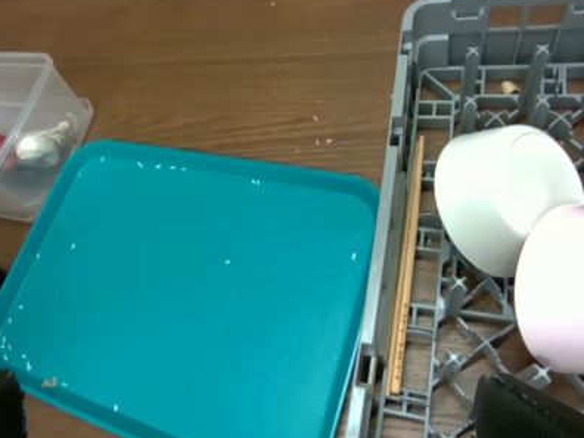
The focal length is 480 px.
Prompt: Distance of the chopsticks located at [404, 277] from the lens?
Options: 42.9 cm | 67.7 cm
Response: 42.9 cm

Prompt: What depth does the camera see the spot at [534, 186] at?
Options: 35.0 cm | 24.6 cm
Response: 35.0 cm

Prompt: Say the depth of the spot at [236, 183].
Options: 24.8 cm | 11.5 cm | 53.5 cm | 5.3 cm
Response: 53.5 cm

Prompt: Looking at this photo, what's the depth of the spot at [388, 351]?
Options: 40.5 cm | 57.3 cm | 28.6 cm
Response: 40.5 cm

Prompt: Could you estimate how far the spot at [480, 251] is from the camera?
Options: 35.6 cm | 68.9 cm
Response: 35.6 cm

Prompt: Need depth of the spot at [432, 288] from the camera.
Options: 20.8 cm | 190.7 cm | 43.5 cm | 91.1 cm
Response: 43.5 cm

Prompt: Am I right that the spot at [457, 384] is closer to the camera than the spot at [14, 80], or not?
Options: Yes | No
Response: Yes

